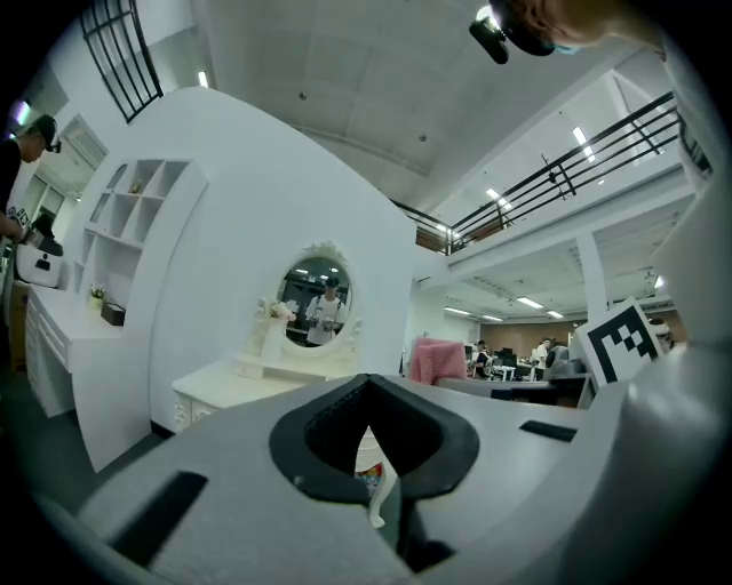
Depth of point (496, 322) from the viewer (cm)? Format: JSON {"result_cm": 557.1}
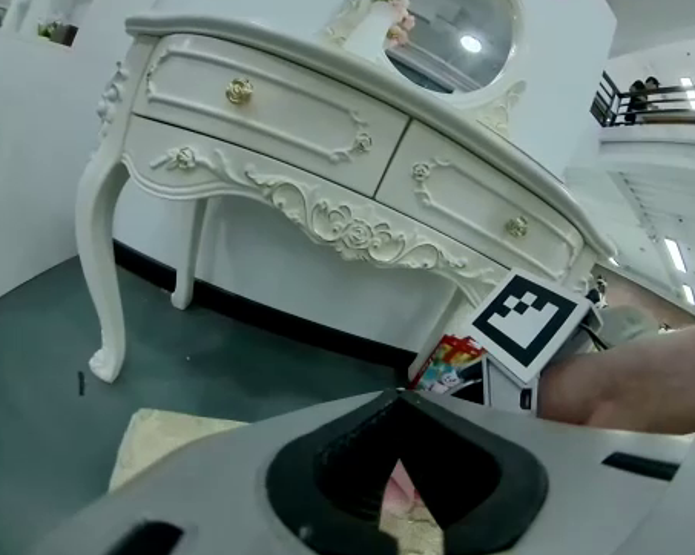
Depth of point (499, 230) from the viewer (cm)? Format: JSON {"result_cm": 28.3}
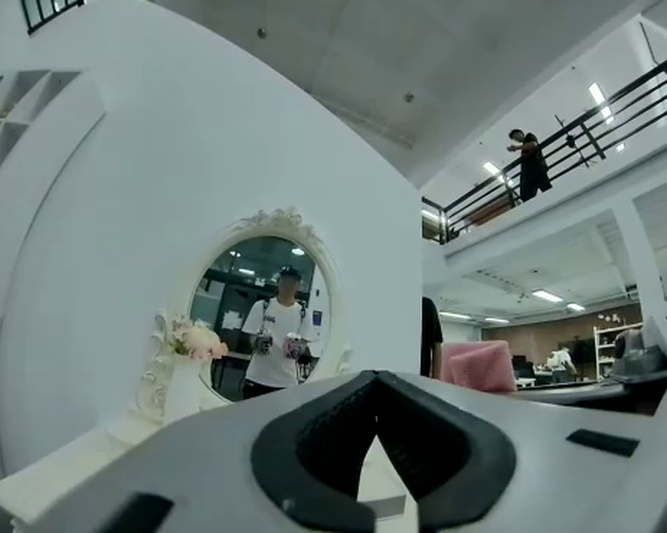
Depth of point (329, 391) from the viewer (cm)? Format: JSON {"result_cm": 8.8}
